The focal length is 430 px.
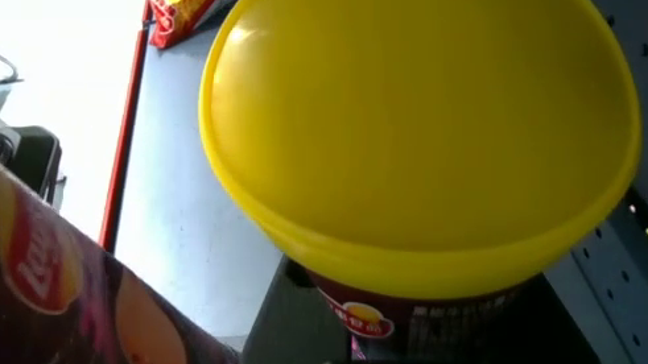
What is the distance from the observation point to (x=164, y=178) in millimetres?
351

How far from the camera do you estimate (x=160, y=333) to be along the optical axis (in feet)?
0.615

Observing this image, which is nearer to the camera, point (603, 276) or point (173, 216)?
point (603, 276)

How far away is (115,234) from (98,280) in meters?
0.192

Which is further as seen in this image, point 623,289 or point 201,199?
point 201,199

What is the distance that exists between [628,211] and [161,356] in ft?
0.755

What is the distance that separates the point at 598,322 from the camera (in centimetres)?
23.1

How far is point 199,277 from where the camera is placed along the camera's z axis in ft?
0.968

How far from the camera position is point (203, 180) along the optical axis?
0.343 meters

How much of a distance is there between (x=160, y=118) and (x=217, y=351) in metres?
0.232

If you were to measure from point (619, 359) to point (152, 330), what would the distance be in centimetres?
23.3

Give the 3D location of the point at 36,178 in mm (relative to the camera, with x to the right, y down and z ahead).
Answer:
(-335, -4, 529)

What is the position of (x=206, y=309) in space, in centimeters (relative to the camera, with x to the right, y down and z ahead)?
(-7.4, 8.1, 28.1)

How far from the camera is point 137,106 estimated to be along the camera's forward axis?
403mm

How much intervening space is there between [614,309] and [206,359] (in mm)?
213

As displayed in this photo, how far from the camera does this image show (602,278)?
227 mm

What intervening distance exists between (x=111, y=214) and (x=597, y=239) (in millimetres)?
331

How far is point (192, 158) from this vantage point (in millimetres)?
358

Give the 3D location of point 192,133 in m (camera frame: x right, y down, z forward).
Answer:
(-0.111, -0.041, 0.373)

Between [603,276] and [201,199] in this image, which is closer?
[603,276]

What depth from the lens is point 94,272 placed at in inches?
6.02
